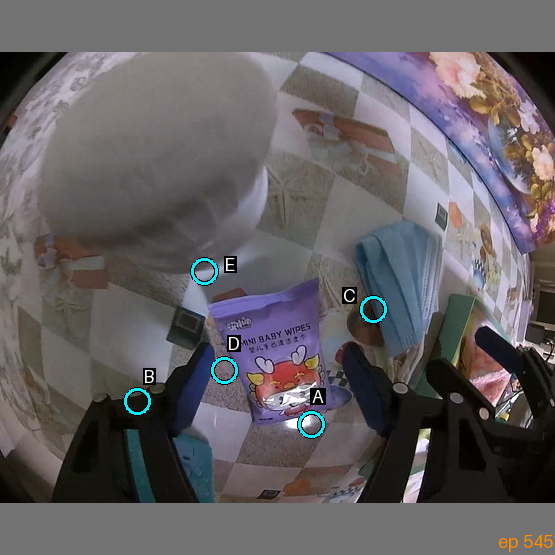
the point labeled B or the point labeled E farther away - the point labeled E
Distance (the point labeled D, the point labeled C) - 113 mm
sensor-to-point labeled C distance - 144 mm
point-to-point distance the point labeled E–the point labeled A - 144 mm
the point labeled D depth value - 130 mm
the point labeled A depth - 149 mm
